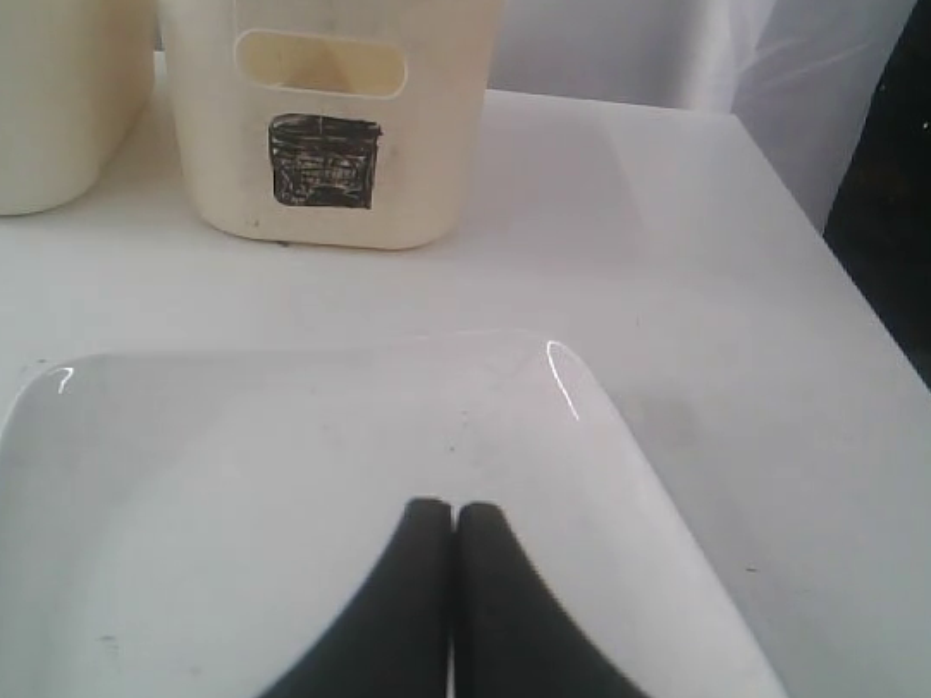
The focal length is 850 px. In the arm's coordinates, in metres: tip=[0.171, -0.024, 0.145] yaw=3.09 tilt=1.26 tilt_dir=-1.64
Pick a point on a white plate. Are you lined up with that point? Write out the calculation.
White plate: at (250, 506)
Going straight down, the gripper lands: below the image
Gap right in the image ≈ -0.068 m
Gap up in the image ≈ 0.149 m
Image right, in the arm's axes = (cos(yaw), sin(yaw)) = (cos(3.09), sin(3.09)) = (-0.999, 0.052)
Image up, in the arm's axes = (-sin(yaw), cos(yaw)) = (-0.052, -0.999)
Move = gap right · image right + gap up · image up = -0.068 · (-0.999, 0.052) + 0.149 · (-0.052, -0.999) = (0.060, -0.152) m
New position = tip + move = (0.171, -0.024) + (0.060, -0.152) = (0.231, -0.176) m
Distance to move = √(0.060² + (-0.152)²) = 0.163 m
Lined up (within 0.02 m)? 0.163 ≥ 0.02, so no
